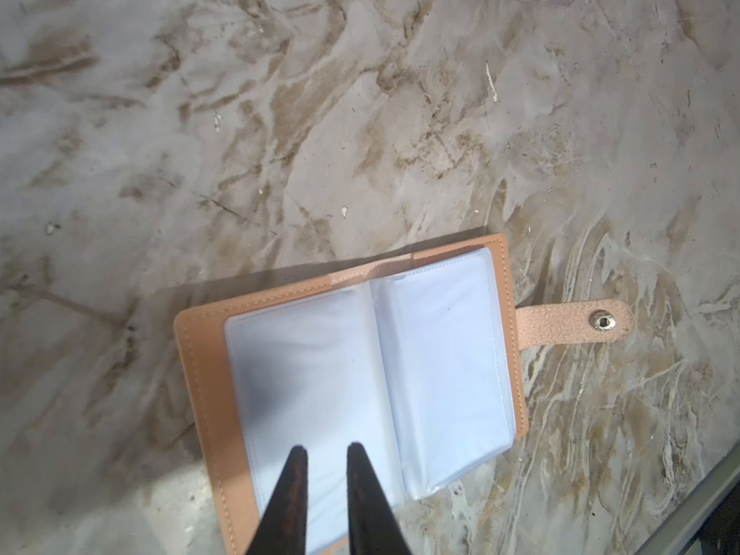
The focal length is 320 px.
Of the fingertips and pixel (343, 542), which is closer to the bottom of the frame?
Pixel (343, 542) is closer to the bottom edge than the fingertips.

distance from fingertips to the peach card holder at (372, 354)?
I'd put it at 0.052 m.

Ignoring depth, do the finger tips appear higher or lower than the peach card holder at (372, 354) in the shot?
The finger tips are lower in the shot.

